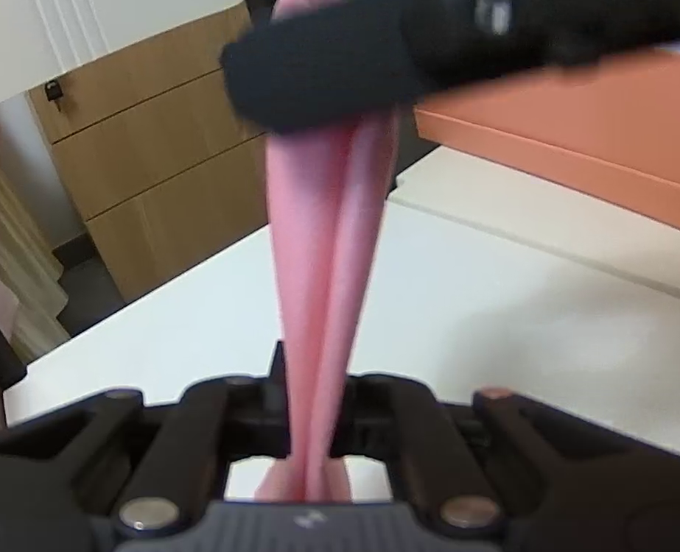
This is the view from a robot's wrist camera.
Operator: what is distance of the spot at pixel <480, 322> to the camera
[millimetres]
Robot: About 287 mm
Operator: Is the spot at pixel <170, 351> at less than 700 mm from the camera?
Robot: Yes
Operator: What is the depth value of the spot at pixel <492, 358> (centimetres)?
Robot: About 26.5 cm
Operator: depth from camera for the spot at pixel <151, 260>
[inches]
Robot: About 33.0 in
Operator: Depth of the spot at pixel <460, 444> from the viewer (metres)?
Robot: About 0.081 m
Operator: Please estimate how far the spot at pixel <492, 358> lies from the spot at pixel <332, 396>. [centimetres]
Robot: About 18.5 cm
